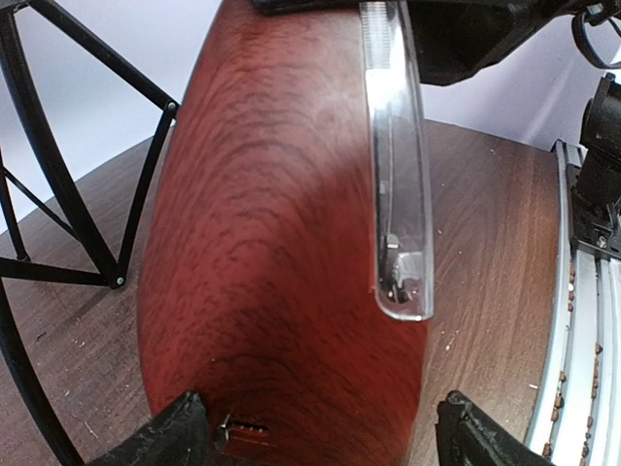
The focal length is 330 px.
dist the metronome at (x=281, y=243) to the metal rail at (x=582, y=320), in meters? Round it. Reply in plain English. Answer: Straight-line distance, the metronome at (x=281, y=243) to the metal rail at (x=582, y=320): 0.26 meters.
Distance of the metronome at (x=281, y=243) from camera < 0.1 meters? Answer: Yep
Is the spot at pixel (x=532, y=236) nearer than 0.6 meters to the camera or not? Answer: Yep
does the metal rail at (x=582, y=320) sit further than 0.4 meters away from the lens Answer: Nope
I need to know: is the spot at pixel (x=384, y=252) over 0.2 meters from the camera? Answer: Nope
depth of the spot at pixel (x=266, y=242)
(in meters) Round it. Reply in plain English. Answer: From the lens, the spot at pixel (x=266, y=242) is about 0.08 meters away.
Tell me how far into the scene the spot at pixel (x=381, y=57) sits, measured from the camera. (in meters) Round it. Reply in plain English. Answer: The spot at pixel (x=381, y=57) lies at roughly 0.07 meters from the camera.
